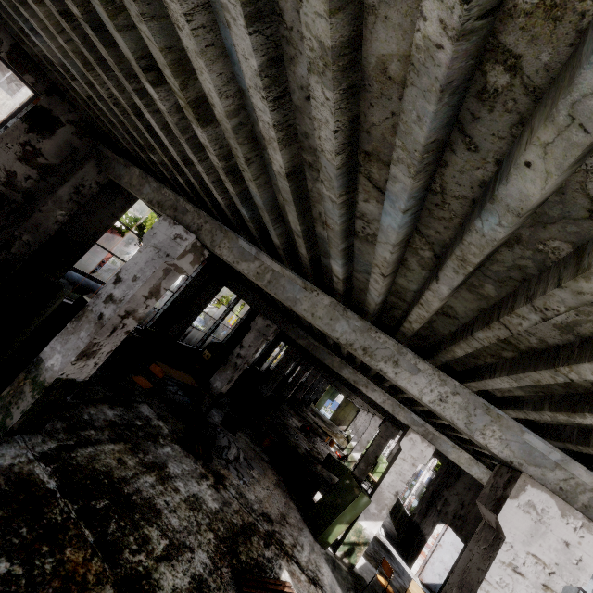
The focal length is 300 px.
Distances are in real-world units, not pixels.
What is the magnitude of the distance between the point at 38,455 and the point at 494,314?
6.08 m

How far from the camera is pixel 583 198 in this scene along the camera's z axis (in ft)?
4.22

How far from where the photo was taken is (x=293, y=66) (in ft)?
5.64

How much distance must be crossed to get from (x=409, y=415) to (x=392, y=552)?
6835 mm

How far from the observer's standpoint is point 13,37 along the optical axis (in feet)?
14.4

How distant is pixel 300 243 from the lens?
359 centimetres

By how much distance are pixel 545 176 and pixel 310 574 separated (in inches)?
333

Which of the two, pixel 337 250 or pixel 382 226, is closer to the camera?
pixel 382 226

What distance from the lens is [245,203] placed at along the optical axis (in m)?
3.88

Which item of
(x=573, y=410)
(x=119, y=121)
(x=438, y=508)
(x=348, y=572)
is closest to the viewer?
(x=573, y=410)

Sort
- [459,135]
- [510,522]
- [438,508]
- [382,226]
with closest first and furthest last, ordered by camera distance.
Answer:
[459,135] → [382,226] → [510,522] → [438,508]

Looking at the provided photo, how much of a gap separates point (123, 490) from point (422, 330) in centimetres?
534

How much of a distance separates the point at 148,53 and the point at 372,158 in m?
2.23

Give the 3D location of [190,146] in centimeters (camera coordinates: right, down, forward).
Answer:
(-122, -172, 340)

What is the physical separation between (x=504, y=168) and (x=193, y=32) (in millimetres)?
1919

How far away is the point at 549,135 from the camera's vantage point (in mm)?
1028

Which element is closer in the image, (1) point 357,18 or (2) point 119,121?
(1) point 357,18

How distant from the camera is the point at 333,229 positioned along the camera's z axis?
2.71m

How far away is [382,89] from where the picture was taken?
148 cm

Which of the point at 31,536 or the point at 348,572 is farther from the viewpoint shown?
the point at 348,572

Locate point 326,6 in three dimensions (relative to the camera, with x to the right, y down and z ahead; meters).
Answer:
(0.12, -1.13, 1.16)

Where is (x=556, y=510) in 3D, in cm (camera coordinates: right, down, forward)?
(260, 214, 297)

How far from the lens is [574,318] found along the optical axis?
189 centimetres
